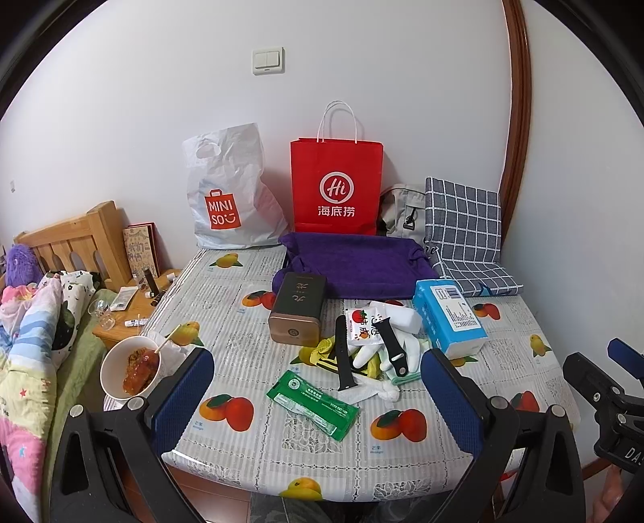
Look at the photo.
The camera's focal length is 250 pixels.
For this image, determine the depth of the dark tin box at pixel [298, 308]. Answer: 38.7 cm
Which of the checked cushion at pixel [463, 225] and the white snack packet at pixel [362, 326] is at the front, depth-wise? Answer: The white snack packet
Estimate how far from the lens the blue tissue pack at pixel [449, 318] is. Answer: 37.4 cm
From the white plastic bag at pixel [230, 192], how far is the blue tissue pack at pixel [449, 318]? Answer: 51.5 cm
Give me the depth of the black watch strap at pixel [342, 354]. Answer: 35.7 cm
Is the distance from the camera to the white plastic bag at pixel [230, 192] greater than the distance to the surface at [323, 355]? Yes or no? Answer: Yes
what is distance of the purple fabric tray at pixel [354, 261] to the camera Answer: 60.2 cm
